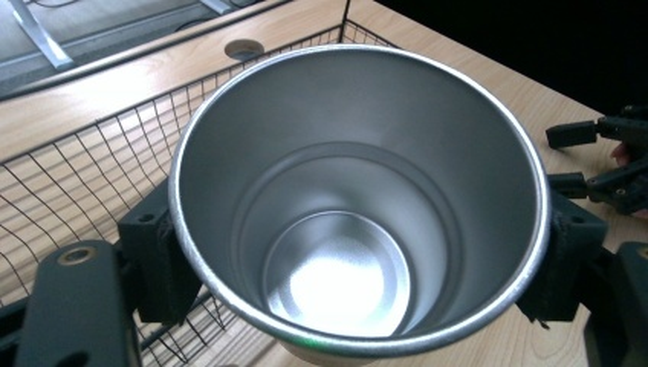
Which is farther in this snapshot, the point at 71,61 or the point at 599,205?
the point at 71,61

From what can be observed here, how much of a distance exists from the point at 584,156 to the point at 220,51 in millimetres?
435

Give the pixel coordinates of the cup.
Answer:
(359,199)

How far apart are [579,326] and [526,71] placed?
51.2 centimetres

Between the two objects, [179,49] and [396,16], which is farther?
[396,16]

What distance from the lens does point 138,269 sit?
7.2cm

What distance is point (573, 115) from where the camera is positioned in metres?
0.396

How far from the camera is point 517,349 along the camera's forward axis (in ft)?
0.746

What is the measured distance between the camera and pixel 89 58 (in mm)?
1429

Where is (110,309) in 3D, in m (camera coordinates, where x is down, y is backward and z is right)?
(0.021, -0.054, -0.035)

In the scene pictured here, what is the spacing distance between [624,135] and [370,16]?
14.00 inches

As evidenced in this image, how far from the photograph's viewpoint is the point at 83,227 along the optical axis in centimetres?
25.3

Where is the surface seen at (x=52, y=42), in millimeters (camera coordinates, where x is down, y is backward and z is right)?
(-598, -1393, -1144)

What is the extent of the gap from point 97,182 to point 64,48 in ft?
5.216

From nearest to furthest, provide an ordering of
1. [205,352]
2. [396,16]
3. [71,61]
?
[205,352], [396,16], [71,61]

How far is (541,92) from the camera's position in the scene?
0.420 meters

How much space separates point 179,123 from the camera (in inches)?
12.97

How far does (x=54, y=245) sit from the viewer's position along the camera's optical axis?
0.796 ft
